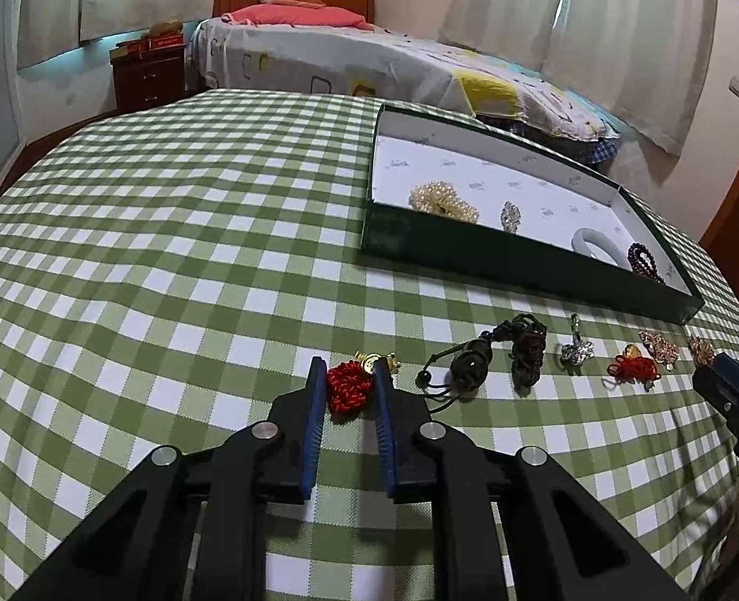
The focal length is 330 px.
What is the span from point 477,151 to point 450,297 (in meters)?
0.233

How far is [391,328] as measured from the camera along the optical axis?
0.515 ft

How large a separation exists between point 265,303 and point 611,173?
6.429 feet

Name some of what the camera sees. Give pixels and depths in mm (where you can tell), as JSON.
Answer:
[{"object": "dark bead strand", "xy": [529, 353]}, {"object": "green tray", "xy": [511, 257], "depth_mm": 178}, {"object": "brooch", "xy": [511, 215], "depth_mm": 241}]

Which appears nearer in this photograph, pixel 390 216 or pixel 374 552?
pixel 374 552

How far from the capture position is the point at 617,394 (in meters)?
0.151

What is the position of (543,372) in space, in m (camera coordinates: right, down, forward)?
(0.092, 0.039, 0.154)

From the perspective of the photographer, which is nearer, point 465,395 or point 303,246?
point 465,395

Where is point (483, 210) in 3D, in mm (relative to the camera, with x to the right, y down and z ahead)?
(93, -71, 249)

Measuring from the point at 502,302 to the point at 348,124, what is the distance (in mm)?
269

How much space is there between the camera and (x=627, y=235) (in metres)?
0.305

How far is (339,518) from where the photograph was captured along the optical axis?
0.097 meters

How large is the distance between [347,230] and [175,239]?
0.106 m

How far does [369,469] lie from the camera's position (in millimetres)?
111

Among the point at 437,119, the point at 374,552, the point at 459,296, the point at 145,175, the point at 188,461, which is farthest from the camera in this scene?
the point at 437,119

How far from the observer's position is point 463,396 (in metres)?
0.138

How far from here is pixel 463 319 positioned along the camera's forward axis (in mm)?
169

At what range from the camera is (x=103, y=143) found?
9.78 inches
